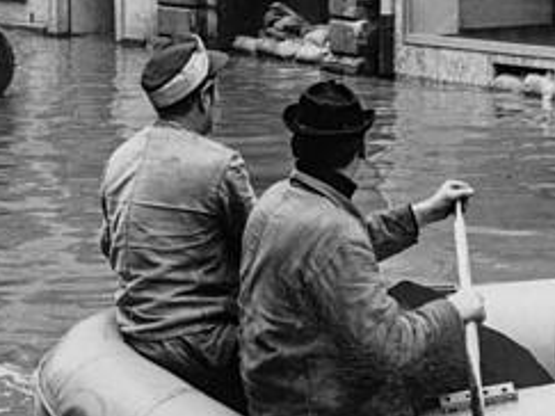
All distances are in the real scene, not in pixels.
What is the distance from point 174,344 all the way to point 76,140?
31.3 ft

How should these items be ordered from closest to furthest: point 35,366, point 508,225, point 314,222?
1. point 314,222
2. point 35,366
3. point 508,225

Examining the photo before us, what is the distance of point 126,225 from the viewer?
23.2ft

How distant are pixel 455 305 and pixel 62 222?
6178 mm

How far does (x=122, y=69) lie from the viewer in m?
22.8

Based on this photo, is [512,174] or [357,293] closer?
[357,293]

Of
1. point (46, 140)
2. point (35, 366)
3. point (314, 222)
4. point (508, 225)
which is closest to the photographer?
point (314, 222)

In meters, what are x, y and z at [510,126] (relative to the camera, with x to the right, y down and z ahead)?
(1.77, -0.61, 16.79)

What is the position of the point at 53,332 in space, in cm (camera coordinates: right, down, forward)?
(-95, 53, 962)

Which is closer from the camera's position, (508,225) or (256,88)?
(508,225)

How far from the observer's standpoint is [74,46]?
85.4ft

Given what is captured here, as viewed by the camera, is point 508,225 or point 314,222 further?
point 508,225

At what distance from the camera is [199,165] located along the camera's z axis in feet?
23.0

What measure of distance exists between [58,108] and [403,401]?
1241cm

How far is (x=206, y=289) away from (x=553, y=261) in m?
4.18

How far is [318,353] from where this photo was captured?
659 cm

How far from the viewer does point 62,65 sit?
23427 mm

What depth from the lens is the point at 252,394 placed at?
22.3ft

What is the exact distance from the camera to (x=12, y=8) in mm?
29113

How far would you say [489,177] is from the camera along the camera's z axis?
14.0 m

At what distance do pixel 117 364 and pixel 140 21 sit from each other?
19059 mm

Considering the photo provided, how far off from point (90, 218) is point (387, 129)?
4574 mm

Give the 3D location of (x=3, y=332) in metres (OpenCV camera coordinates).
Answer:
(-1.17, 0.53, 9.68)
